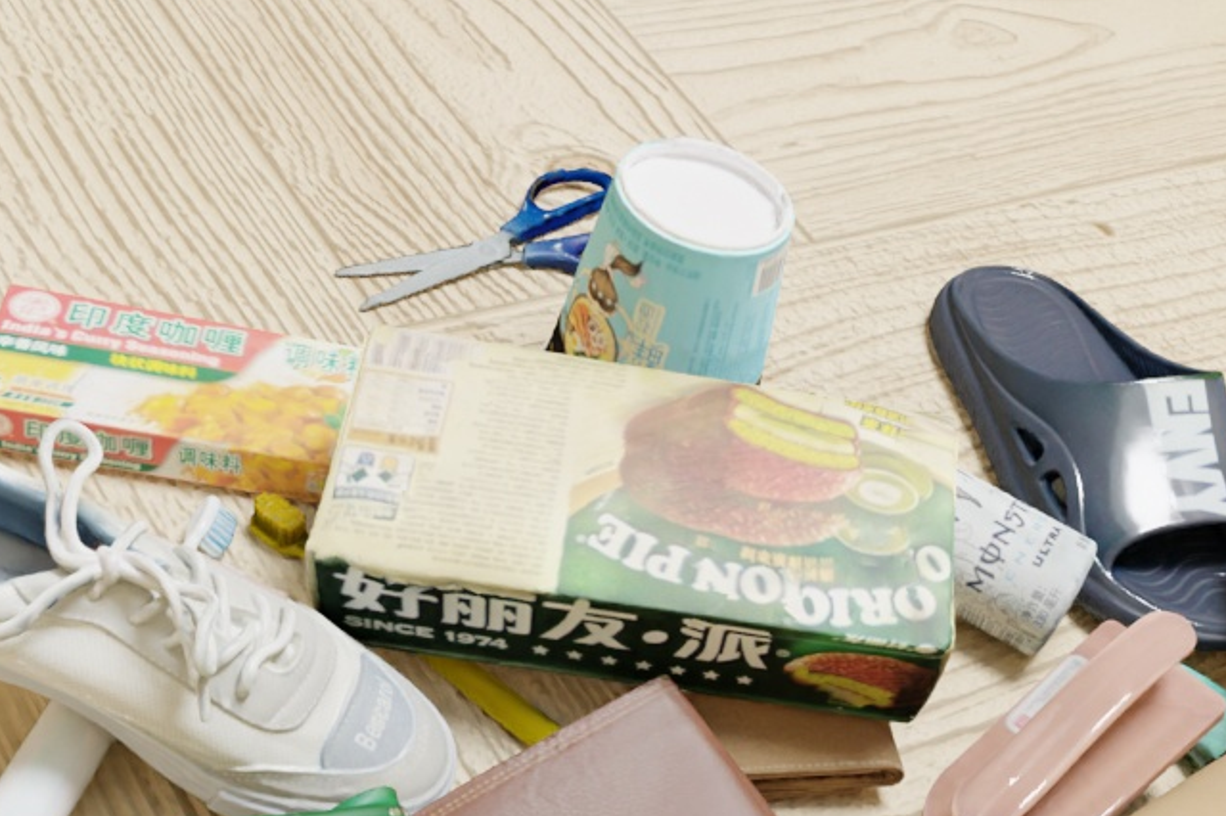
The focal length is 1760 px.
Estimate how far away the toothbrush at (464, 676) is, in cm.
69.2
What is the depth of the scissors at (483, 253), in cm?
86.9
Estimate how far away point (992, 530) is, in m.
0.751
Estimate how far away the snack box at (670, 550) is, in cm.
68.7
